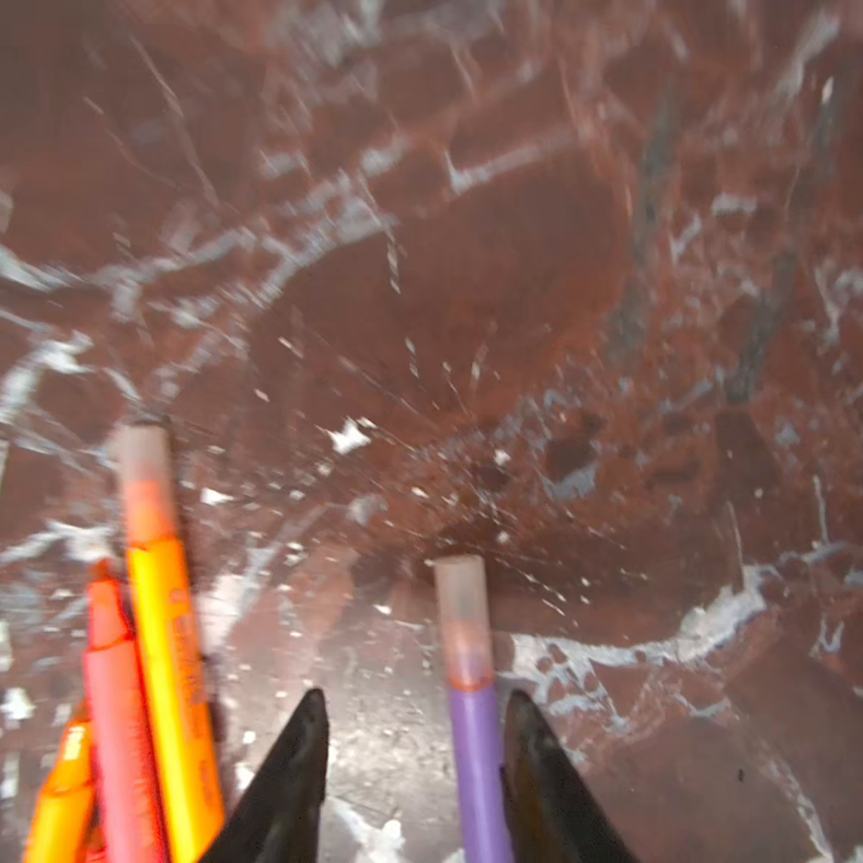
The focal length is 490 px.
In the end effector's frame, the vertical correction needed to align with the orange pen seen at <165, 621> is 3.1 cm down.
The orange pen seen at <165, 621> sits 9.7 cm from the gripper's fingertips.
